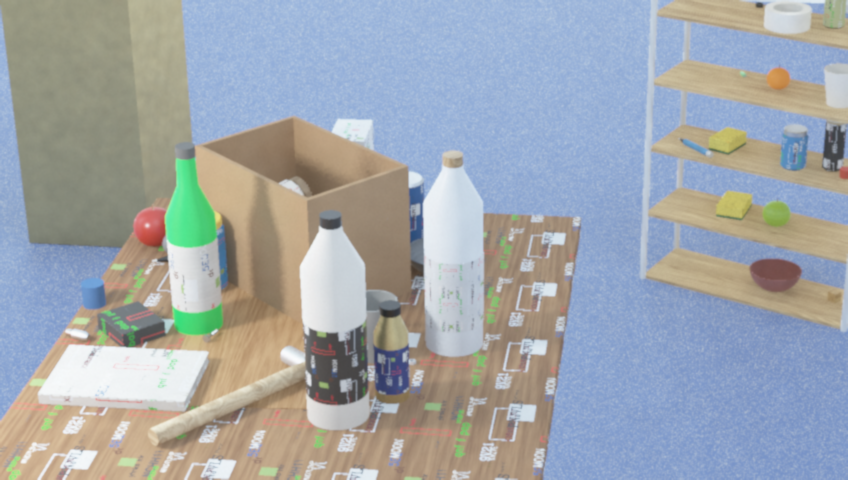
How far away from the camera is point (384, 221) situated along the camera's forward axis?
2.74 metres

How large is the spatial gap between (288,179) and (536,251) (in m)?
0.44

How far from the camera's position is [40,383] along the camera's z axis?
8.453ft

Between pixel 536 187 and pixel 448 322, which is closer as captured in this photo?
pixel 448 322

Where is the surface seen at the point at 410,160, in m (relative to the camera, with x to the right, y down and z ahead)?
(-0.043, -0.255, 5.589)

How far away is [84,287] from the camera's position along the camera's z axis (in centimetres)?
277.6

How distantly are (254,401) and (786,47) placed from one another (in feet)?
14.56

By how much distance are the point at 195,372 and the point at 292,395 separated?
0.15 meters

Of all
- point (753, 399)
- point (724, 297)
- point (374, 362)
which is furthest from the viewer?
point (724, 297)

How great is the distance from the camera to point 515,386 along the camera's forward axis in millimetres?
2548

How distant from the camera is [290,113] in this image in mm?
5986

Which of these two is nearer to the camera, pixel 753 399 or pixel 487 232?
pixel 487 232

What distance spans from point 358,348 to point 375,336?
7.5 centimetres

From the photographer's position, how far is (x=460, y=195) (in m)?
2.54

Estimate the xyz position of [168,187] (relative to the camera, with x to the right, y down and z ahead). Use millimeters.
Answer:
(-756, -155, 5164)

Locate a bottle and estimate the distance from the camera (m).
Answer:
[453,262], 2.566 m

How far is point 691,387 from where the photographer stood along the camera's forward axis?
13.953 ft

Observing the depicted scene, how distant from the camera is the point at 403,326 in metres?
2.47
